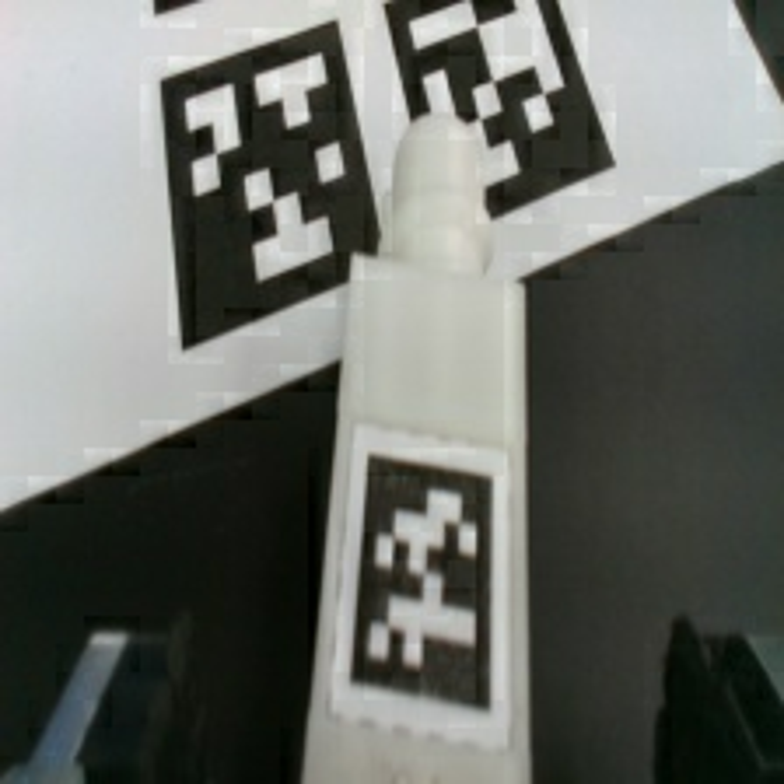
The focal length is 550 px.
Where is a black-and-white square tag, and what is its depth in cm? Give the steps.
Location: (271, 190)
Edges: (173, 202), (365, 163)
Apparent span = sqrt((365 - 173)^2 + (202 - 163)^2) = 196 px
True span ≈ 4.8 cm
Distance from the camera = focal length * true span / apparent span = 550 * 4.8 / 196 = 13.5 cm
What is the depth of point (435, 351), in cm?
8.9
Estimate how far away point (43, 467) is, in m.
0.12
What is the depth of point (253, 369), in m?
0.12
